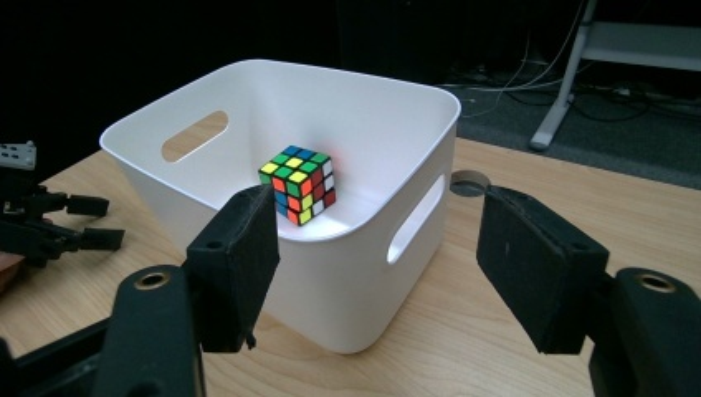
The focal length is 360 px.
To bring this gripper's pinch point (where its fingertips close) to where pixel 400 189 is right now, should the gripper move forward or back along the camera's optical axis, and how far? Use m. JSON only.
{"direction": "forward", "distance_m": 0.090}

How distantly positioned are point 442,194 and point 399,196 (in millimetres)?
89

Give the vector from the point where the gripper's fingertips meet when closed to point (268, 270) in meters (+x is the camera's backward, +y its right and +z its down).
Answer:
(0.017, -0.030, 0.011)

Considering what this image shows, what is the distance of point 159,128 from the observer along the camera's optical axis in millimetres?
339

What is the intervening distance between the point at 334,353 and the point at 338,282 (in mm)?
114

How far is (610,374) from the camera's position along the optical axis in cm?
6.5

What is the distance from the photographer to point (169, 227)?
309mm

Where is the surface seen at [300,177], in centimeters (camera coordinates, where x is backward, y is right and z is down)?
(-35.8, -4.8, -2.2)

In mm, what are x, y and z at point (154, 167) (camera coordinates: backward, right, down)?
(-344, -187, -30)

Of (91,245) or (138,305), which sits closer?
(138,305)

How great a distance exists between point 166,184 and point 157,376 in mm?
207

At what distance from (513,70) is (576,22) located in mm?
350

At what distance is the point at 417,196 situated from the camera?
23.1 cm

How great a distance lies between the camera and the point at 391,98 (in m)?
0.313

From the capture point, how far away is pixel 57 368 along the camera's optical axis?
62 mm

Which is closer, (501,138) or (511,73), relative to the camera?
(501,138)

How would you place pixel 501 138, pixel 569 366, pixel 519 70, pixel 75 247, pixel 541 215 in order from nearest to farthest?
pixel 541 215
pixel 569 366
pixel 75 247
pixel 501 138
pixel 519 70

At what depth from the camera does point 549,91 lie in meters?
1.806

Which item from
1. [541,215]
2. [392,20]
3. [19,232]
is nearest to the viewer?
[541,215]

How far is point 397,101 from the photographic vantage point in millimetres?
311

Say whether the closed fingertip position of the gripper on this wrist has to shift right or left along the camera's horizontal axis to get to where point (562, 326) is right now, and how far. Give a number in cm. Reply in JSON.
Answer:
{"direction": "right", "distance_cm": 3.5}

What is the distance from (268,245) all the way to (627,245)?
36.6cm

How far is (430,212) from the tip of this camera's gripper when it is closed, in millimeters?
166

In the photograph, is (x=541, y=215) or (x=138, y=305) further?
(x=541, y=215)

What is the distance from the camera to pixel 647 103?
1652mm

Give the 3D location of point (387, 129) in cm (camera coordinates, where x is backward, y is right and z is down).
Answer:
(-33.4, 3.6, -6.5)

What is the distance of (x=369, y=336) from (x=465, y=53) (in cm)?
210.7
